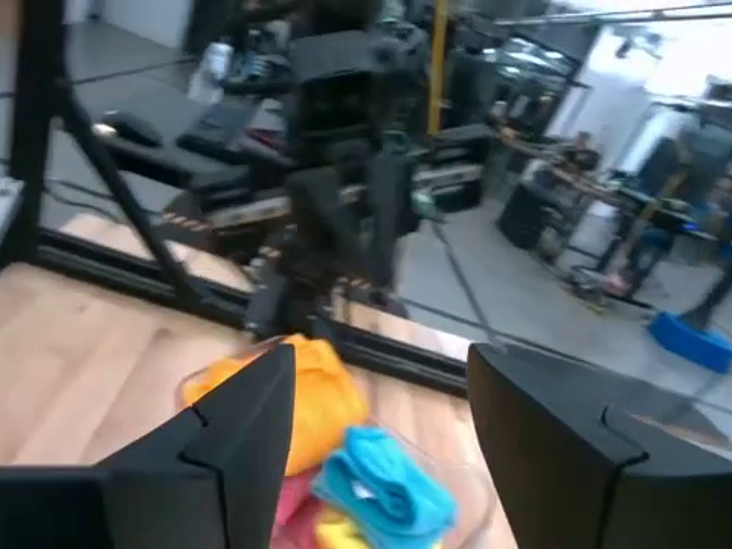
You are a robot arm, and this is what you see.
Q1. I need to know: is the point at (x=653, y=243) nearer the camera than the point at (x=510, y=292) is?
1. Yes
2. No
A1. 2. No

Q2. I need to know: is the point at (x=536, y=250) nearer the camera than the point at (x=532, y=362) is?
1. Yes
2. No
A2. 2. No

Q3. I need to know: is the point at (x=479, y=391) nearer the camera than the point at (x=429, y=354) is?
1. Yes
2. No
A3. 1. Yes

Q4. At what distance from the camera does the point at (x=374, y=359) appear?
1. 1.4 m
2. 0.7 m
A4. 2. 0.7 m

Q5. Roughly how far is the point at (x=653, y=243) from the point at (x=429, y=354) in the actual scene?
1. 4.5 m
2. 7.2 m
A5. 1. 4.5 m

